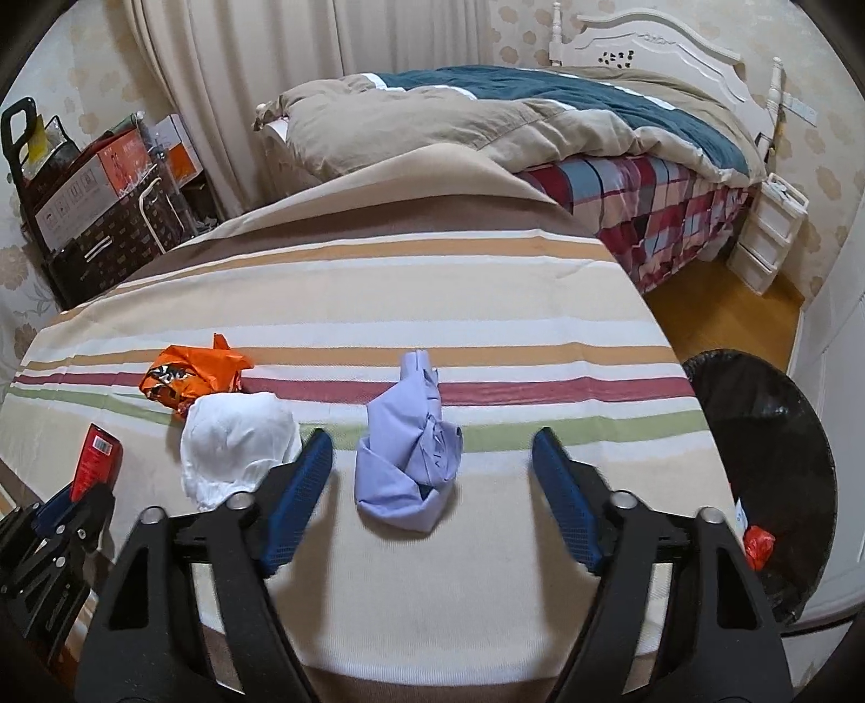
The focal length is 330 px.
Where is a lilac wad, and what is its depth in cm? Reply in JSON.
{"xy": [408, 464], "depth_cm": 10.3}
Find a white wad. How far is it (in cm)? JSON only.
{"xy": [234, 438], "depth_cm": 9.9}
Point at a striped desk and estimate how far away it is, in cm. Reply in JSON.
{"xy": [486, 621], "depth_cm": 8.4}
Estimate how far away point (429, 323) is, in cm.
17.0
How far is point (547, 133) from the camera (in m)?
0.31
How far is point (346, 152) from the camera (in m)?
0.33
